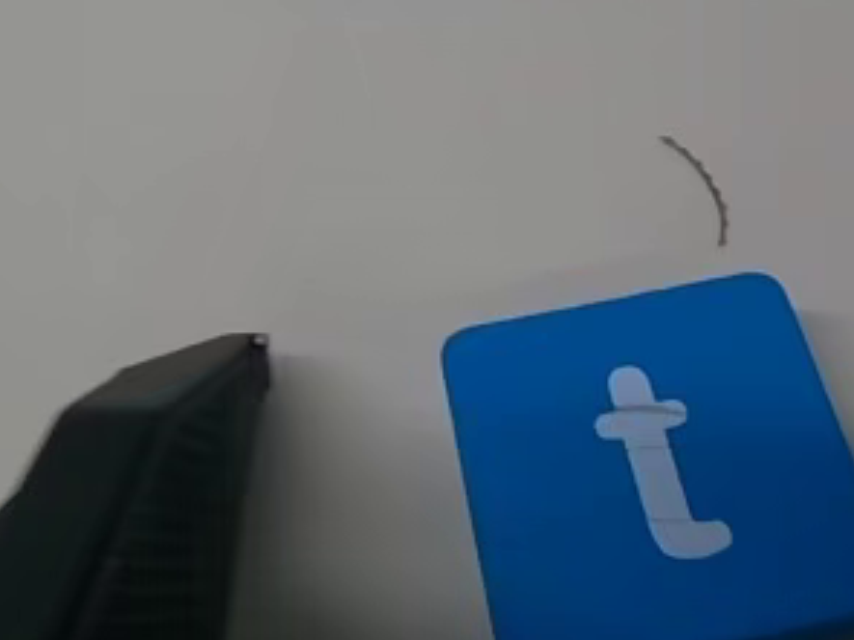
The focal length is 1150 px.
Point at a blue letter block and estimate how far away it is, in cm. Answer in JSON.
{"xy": [667, 485], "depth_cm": 9.9}
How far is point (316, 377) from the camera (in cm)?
11.8
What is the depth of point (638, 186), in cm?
13.3
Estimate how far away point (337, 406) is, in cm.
11.6
